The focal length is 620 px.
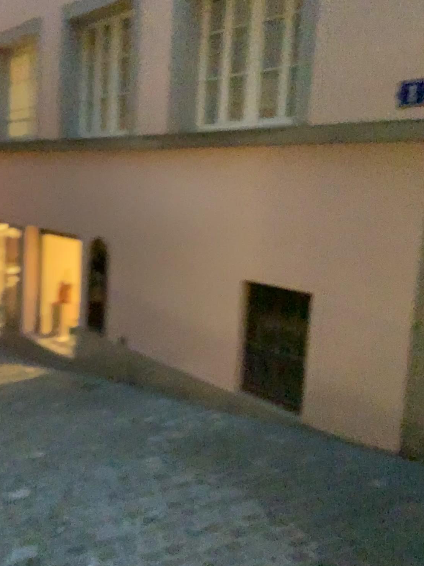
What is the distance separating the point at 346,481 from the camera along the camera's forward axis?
139 inches

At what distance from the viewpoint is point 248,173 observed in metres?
4.86

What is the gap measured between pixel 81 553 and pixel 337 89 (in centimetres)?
323

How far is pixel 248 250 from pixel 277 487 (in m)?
2.01

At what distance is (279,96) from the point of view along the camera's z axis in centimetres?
488

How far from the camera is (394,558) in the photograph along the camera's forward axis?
8.68ft

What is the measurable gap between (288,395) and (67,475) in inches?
70.1

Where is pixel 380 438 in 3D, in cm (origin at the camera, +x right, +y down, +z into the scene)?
(109, 100, 401)

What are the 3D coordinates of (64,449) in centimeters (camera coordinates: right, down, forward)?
(-100, 113, 416)

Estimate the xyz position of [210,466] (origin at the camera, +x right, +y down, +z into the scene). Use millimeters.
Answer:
(-7, 1129, 3798)

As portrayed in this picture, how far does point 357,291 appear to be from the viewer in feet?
13.6

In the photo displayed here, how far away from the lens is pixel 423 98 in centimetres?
373

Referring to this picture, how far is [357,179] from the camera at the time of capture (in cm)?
410

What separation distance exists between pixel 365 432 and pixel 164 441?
4.51 ft

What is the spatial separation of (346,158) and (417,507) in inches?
87.4

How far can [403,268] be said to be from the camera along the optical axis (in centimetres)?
388

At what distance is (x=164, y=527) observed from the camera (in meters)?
2.97
